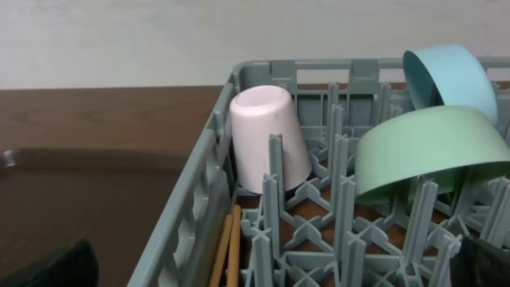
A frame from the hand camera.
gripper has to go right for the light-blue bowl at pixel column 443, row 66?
Yes.

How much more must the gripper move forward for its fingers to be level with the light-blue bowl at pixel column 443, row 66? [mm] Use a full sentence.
Measured along the approach axis, the fingertips are short of the light-blue bowl at pixel column 443, row 66 by 249 millimeters.

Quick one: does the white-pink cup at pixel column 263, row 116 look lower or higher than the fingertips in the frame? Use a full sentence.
In the frame, the white-pink cup at pixel column 263, row 116 appears higher than the fingertips.

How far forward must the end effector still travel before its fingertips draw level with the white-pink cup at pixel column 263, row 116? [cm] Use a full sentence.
The approach depth from the fingertips to the white-pink cup at pixel column 263, row 116 is about 22.2 centimeters.

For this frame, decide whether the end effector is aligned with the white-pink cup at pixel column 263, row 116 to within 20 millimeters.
No.

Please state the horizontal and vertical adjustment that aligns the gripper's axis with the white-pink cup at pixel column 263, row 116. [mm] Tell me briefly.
Shift 6 millimeters left and 44 millimeters down.

